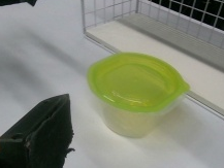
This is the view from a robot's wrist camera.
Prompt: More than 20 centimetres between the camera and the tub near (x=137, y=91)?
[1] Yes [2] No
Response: [1] Yes

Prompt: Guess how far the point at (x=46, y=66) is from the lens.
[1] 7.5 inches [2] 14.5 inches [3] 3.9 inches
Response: [2] 14.5 inches

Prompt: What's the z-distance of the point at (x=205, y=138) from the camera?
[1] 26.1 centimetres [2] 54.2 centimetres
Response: [1] 26.1 centimetres

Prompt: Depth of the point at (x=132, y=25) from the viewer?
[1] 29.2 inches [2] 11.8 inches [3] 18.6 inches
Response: [3] 18.6 inches

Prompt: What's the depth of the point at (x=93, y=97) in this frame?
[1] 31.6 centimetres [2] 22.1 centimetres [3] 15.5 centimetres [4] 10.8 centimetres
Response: [1] 31.6 centimetres

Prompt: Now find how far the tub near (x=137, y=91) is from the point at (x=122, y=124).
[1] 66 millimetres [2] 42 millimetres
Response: [2] 42 millimetres

